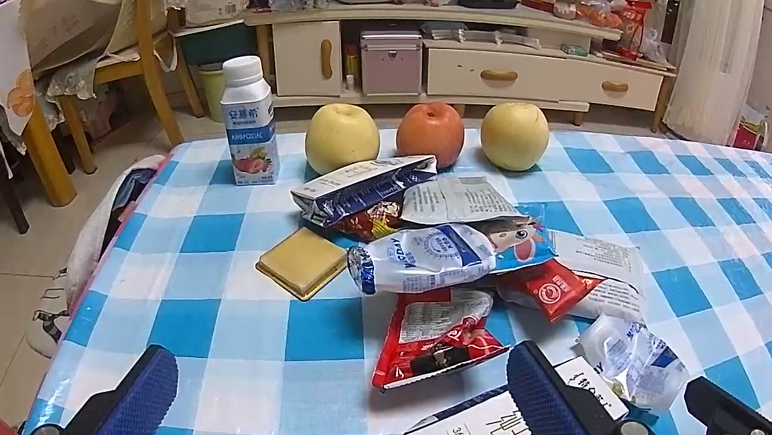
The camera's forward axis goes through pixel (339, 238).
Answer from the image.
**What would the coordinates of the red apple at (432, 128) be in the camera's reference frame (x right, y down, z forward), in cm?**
(9.1, -10.9, 40.9)

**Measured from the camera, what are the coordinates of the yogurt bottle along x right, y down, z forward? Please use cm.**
(-9.5, -11.8, 38.3)

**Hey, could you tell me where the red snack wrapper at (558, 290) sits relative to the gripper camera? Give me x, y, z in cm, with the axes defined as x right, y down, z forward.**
(14.7, 3.9, 25.3)

